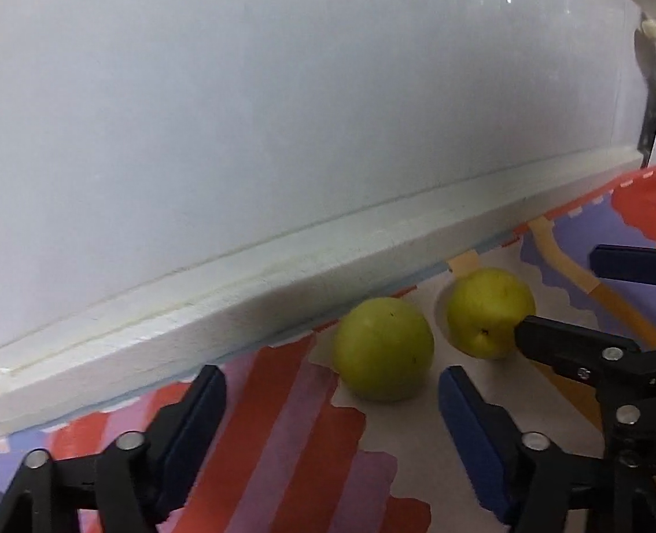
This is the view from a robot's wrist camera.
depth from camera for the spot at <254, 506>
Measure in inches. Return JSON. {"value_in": 5.0}
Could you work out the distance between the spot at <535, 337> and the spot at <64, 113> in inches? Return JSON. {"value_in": 7.8}
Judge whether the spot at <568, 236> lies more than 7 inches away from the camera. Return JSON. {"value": true}
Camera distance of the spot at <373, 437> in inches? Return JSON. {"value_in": 6.0}
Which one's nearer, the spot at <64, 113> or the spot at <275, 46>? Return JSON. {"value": "spot at <64, 113>"}
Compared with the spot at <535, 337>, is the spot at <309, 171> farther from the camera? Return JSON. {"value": true}
